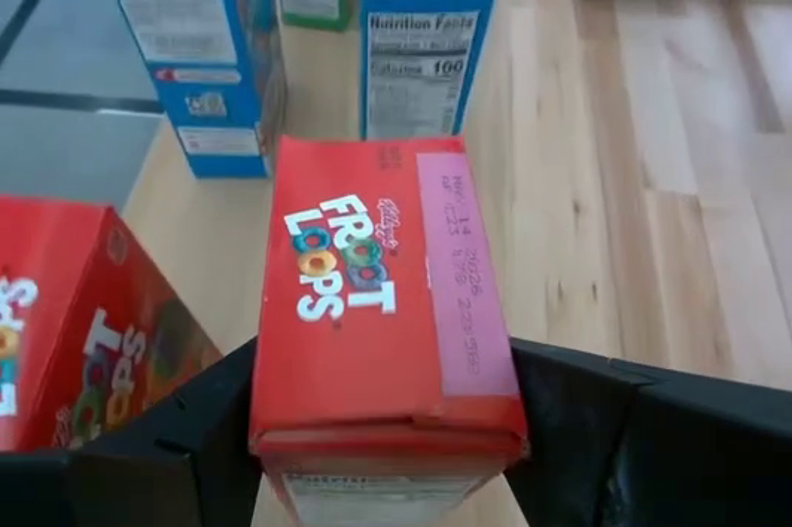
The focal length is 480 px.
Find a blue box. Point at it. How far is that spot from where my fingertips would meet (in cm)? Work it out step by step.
Where the fingertips would meet: at (369, 357), depth ≈ 11.0 cm
Blue box: at (420, 36), depth ≈ 16.3 cm
Forward = object depth - fingertip depth = 16.3 - 11.0 = 5.3 cm
Right of the fingertips ≈ 2.2 cm
Down from the fingertips ≈ -9.9 cm
Distance = sqrt(forward^2 + right^2 + down^2) = sqrt(5.3^2 + 2.2^2 + (-9.9)^2) = 11.4 cm
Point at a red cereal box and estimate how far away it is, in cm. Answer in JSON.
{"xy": [27, 335], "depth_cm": 8.5}
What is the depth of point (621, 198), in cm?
42.1
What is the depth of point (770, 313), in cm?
36.7
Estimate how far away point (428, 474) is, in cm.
8.4
